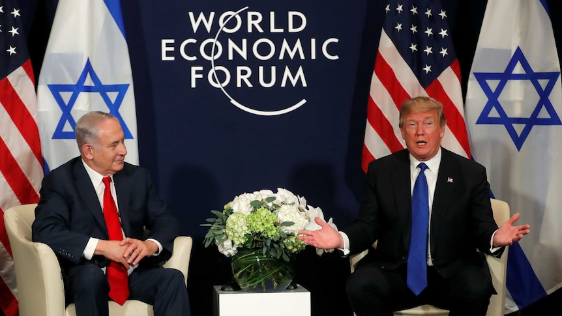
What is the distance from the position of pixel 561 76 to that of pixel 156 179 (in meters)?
2.94

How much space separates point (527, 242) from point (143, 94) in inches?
110

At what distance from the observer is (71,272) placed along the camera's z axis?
701cm

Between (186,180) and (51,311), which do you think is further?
(186,180)

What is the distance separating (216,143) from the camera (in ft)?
32.2

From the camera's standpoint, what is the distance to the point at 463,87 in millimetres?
10266

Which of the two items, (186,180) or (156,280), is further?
(186,180)

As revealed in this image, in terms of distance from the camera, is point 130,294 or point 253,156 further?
point 253,156

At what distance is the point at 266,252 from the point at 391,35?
2.75 meters

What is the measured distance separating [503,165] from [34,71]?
10.8ft

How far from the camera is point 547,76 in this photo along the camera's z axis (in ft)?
30.0

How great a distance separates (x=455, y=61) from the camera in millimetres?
9352

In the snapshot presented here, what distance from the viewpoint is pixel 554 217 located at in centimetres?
906

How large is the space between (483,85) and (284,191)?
242cm

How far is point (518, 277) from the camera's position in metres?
9.24

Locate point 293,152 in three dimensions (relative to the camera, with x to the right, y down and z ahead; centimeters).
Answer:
(9, -4, 990)

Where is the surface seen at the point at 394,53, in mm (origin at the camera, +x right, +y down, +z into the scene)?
(749, -691, 9336)

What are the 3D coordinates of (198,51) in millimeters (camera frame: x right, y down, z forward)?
(-568, -732, 9719)

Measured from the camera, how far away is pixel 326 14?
987 cm

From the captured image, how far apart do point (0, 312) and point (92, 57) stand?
6.37 feet

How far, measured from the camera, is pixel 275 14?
9.82 meters
